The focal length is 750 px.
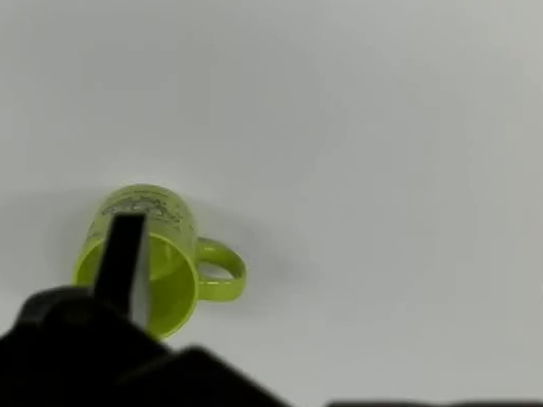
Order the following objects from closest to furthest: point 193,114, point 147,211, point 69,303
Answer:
1. point 69,303
2. point 147,211
3. point 193,114

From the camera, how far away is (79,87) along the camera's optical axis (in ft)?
1.793

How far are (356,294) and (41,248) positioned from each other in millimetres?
258

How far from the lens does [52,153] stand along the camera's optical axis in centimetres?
56.3

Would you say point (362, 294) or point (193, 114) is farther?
point (362, 294)

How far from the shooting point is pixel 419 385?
672mm

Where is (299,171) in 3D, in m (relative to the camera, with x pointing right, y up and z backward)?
(0.021, 0.026, -0.588)

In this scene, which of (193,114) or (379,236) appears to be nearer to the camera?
(193,114)

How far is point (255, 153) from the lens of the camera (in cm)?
57.9

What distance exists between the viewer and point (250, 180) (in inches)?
23.12

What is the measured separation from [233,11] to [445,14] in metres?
0.155

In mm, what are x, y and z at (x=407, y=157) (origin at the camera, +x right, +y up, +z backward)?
(105, 36, -593)

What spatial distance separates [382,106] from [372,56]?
0.040 m

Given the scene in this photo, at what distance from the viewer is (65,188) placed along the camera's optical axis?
57.4 cm

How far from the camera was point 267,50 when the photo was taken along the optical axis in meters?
0.551

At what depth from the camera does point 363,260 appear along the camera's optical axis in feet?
2.043

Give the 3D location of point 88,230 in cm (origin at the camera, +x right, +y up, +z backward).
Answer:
(-14.3, -2.1, -58.5)

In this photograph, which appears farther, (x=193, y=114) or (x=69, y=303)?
(x=193, y=114)

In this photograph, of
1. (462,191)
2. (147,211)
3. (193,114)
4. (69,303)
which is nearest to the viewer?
(69,303)

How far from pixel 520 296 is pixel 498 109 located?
16.5 cm

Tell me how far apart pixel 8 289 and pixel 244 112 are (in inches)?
9.39

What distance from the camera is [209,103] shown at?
22.09 inches

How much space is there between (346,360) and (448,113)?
0.740ft
